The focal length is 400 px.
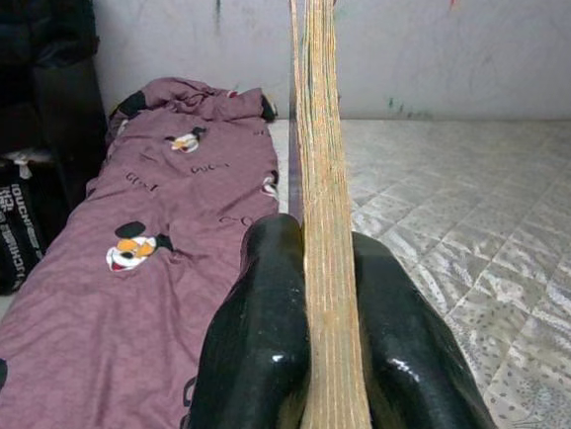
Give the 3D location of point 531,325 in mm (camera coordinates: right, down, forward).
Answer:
(371, 167, 596)

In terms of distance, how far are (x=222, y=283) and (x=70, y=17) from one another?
740 millimetres

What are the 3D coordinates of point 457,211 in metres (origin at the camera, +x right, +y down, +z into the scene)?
(0.379, -0.008, 0.875)

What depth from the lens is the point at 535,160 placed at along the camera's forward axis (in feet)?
3.71

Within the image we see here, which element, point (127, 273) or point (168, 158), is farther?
point (168, 158)

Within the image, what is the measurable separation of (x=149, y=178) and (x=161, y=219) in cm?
17.3

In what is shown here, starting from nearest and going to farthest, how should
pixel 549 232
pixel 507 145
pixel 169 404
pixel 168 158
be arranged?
pixel 169 404 → pixel 549 232 → pixel 168 158 → pixel 507 145

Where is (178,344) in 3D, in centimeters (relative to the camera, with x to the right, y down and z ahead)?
(-14.2, 17.2, 53.0)

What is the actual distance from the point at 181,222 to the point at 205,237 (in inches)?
2.53

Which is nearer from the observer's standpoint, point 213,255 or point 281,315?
point 281,315

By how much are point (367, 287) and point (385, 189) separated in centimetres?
91.5

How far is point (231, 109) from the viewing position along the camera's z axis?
122.4 cm

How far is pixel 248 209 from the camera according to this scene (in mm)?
815

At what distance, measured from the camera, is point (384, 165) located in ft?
3.49

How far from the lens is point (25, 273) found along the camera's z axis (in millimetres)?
1145

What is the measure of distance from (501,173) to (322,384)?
3.763 feet

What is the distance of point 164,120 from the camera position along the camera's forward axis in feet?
3.81

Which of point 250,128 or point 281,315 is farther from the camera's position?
point 250,128

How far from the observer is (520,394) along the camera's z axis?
0.50 meters

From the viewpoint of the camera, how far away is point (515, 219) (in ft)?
2.79

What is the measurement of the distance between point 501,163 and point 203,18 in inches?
38.16

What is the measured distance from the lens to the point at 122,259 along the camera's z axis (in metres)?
0.70

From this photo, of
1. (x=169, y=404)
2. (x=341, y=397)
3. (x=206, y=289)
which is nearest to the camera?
(x=341, y=397)
